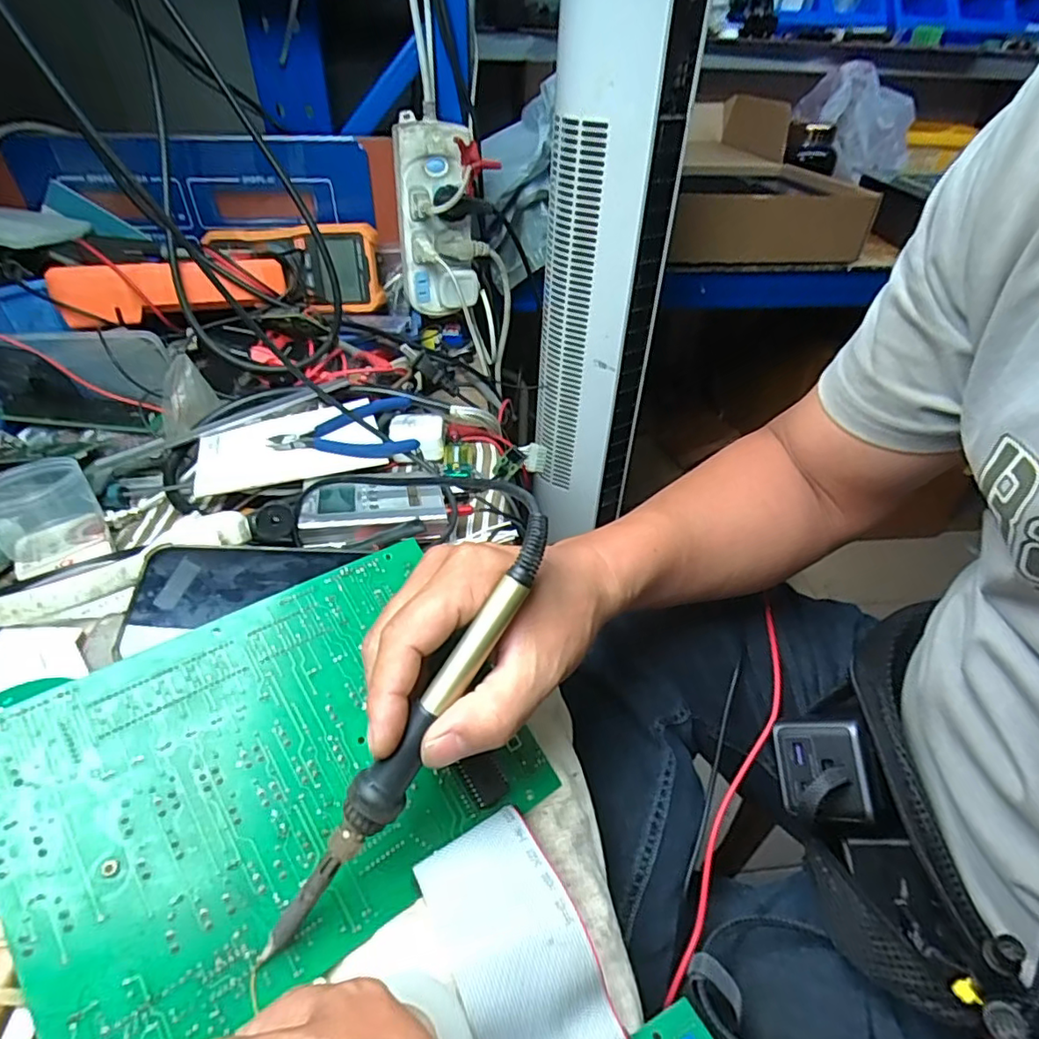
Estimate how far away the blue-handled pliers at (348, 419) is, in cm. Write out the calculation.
Opposite edges: (278, 435), (406, 411)
Physical size across the view ~ 10.7 cm
Apparent size = sqrt((406 - 278)**2 + (435 - 411)**2) = 130 px
Focal length ~ 590 px
Distance from the camera = focal length * physical size / apparent size = 590 * 10.7 / 130 = 48.6 cm
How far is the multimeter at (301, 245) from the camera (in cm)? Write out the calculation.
Opposite edges: (201, 241), (378, 235)
Physical size across the view ~ 18.4 cm
Apparent size = sqrt((378 - 201)**2 + (241 - 235)**2) = 177 px
Distance from the camera = focal length * physical size / apparent size = 590 * 18.4 / 177 = 61.3 cm
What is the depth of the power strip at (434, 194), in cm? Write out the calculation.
Opposite edges: (431, 119), (441, 317)
Physical size across the view ~ 20.6 cm
Apparent size = sqrt((441 - 431)**2 + (317 - 119)**2) = 198 px
Distance from the camera = focal length * physical size / apparent size = 590 * 20.6 / 198 = 61.4 cm
